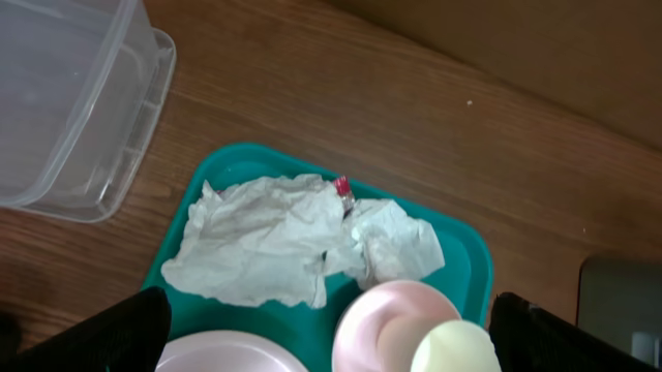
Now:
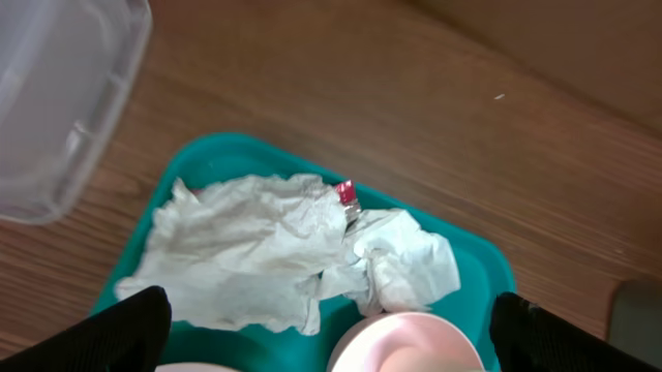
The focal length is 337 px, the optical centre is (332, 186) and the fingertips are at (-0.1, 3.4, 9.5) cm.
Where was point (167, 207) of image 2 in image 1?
[197, 202]
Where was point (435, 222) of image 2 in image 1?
[420, 210]
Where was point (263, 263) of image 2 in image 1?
[277, 245]
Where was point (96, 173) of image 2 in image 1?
[135, 180]
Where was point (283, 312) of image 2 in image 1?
[295, 288]
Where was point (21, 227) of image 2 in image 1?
[78, 227]
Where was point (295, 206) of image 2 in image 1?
[300, 198]
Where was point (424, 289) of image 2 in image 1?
[413, 266]
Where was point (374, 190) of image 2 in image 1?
[367, 185]
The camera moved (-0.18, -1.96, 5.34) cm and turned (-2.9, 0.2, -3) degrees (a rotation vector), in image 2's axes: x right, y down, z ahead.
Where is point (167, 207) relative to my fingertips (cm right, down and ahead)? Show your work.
Same point in image 1: (197, 202)
Lens distortion: small
Corrected for the turn = (197, 202) rotated by (2.9, -0.2, 3) degrees = (196, 178)
Disparity in x = 196 - 167 = 29 px
Pixels from centre = 196 - 332 = -136 px
Depth = (focal length · move right - pixels from centre · move ahead) / disparity = (337 · (-0.18) - (-136) · 5.34) / 29 = (-60.66 - (-726.24)) / 29 = 665.58 / 29 = 23.0 cm
Right of the camera = (x - centre x) · depth / focal length = (167 - 332) · 23.0 / 337 = -11.3 cm
Down from the camera = (y - centre y) · depth / focal length = (207 - 186) · 23.0 / 337 = 1.4 cm
Offset = (right, down, depth) - fingertips = (-11.3, 1.4, 23.0) - (-0.1, 3.4, 9.5) = (-11.2, -2.0, 13.5) cm
Is that point where the fingertips would close? no
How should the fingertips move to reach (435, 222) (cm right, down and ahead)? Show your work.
Same point in image 1: (420, 210)
Lens distortion: small
Corrected for the turn = (420, 210) rotated by (2.9, -0.2, 3) degrees = (418, 197)
Disparity in y = 197 - 222 = -25 px
Pixels from centre = 197 - 186 = 11 px
Depth = (focal length · move down - pixels from centre · move ahead) / disparity = (337 · (-1.96) - 11 · 5.34) / (-25) = (-660.52 - 58.74) / (-25) = -719.26 / (-25) = 28.8 cm
Right of the camera = (x - centre x) · depth / focal length = (435 - 332) · 28.8 / 337 = 8.8 cm
Down from the camera = (y - centre y) · depth / focal length = (222 - 186) · 28.8 / 337 = 3.1 cm
Offset = (right, down, depth) - fingertips = (8.8, 3.1, 28.8) - (-0.1, 3.4, 9.5) = (8.9, -0.3, 19.3) cm
Is that point where the fingertips would close? no
